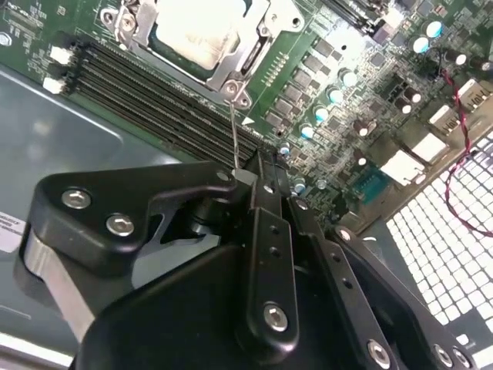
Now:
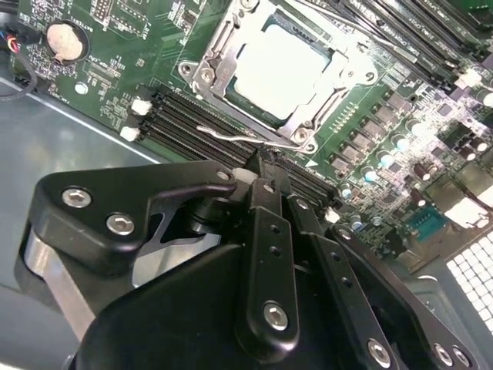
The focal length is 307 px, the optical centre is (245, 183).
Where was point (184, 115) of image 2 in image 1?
[112, 68]
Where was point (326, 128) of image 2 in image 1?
[259, 81]
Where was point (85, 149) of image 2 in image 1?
[15, 105]
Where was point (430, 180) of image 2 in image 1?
[372, 139]
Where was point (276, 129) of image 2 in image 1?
[205, 82]
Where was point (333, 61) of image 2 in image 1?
[254, 4]
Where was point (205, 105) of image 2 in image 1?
[132, 57]
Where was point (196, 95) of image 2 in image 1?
[120, 45]
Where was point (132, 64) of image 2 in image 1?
[53, 12]
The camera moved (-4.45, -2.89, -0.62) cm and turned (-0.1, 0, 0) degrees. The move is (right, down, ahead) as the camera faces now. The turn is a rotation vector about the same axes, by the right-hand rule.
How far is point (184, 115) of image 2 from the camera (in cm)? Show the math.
Match in image 1: (112, 68)
Lens distortion: small
Without the rotation = (112, 68) rotated by (0.1, 0, 0) degrees = (112, 67)
Parallax in x = 112 − 184 = -72 px
Pixels from centre = 112 − 245 = -133 px
Depth = (focal length × move right − pixels from centre × move ahead) / parallax = (307 × (-4.45) − (-133) × (-0.62)) / (-72) = (-1366.15 − 82.46) / (-72) = -1448.61 / (-72) = 20.1 cm
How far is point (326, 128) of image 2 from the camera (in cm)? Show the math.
Match in image 1: (259, 81)
Lens distortion: small
Without the rotation = (259, 81) rotated by (0.1, 0, 0) degrees = (259, 80)
Parallax in x = 259 − 326 = -67 px
Pixels from centre = 259 − 245 = 14 px
Depth = (focal length × move right − pixels from centre × move ahead) / parallax = (307 × (-4.45) − 14 × (-0.62)) / (-67) = (-1366.15 − (-8.68)) / (-67) = -1357.47 / (-67) = 20.3 cm
